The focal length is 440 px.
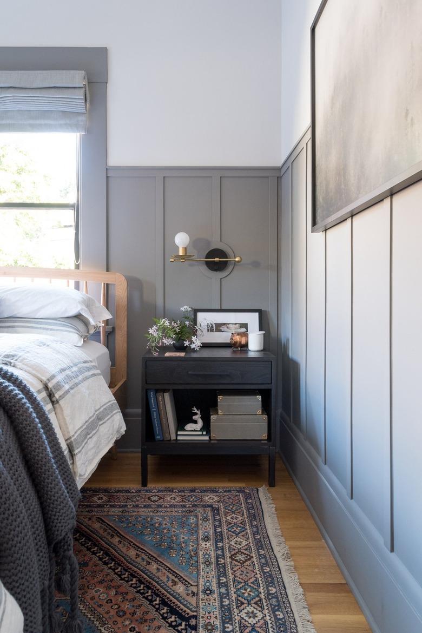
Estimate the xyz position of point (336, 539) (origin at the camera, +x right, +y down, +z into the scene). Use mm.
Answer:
(432, 767, 1523)

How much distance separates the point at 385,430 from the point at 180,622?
760 millimetres

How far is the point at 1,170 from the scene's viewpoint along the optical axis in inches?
108

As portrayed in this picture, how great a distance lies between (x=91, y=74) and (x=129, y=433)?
2169 millimetres

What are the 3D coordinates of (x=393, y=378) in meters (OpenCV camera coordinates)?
(0.46, 0.16, 1.12)

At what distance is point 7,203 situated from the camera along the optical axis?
2.75 m

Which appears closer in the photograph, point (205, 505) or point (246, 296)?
point (205, 505)

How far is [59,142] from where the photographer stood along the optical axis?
277 cm

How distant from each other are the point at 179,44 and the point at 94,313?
5.56ft

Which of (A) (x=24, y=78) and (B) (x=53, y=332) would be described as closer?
(B) (x=53, y=332)

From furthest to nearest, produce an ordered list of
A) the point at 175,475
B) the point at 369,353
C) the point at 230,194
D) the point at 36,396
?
the point at 230,194 → the point at 175,475 → the point at 369,353 → the point at 36,396

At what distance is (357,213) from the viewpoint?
1393 millimetres

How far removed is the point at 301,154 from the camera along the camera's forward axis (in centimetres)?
214

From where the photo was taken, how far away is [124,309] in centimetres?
263

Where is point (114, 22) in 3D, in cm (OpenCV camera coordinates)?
(-58, -176, 266)

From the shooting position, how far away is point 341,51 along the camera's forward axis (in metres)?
1.43

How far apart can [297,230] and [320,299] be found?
558 mm

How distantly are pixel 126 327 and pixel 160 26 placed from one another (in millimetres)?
1819

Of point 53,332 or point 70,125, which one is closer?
point 53,332

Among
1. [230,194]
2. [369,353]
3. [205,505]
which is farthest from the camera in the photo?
[230,194]

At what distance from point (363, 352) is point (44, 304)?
150 centimetres

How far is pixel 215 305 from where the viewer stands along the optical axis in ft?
8.80

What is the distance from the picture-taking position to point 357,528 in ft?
4.38
